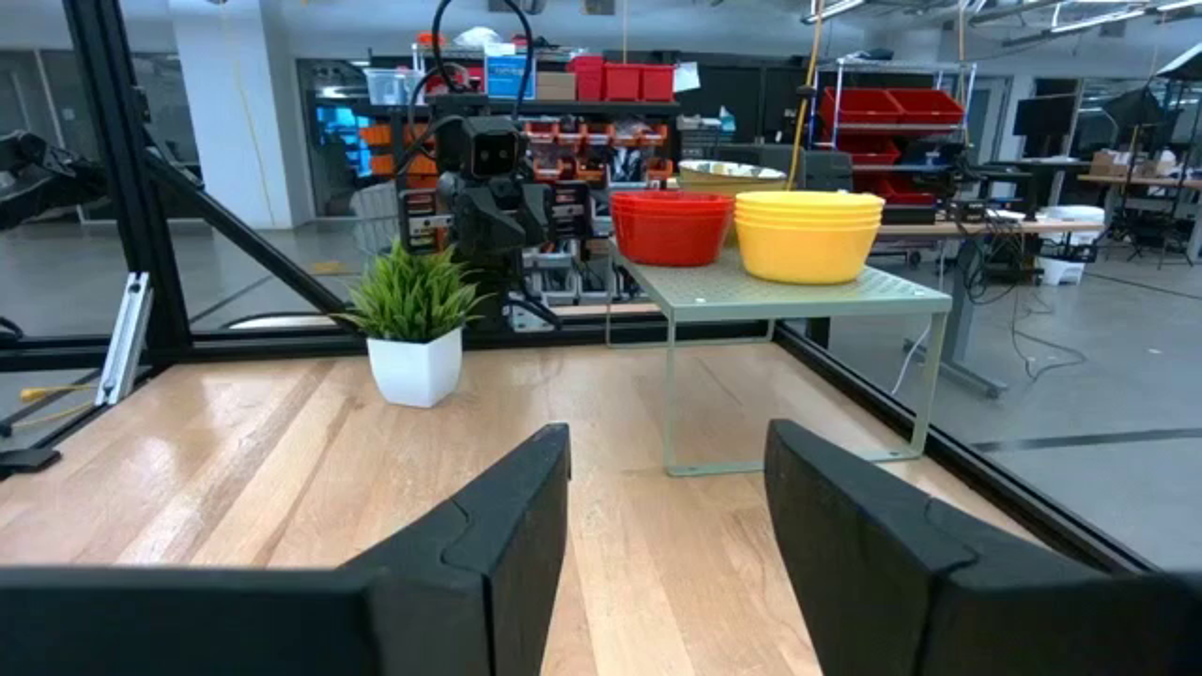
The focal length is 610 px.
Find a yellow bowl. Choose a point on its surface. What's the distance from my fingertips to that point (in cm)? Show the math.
Where the fingertips would meet: pixel (663, 442), depth ≈ 10.9 cm
Yellow bowl: pixel (791, 254), depth ≈ 47.8 cm
Ahead = object depth − fingertip depth = 47.8 − 10.9 = 36.9 cm
Right of the fingertips ≈ 13.6 cm
Down from the fingertips ≈ -8.4 cm
Distance = √(ahead² + right² + down²) = √(36.9² + 13.6² + (-8.4)²) = 40.2 cm
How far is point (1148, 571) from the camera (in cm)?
33.1
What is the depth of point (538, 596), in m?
0.08
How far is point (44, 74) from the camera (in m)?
3.54
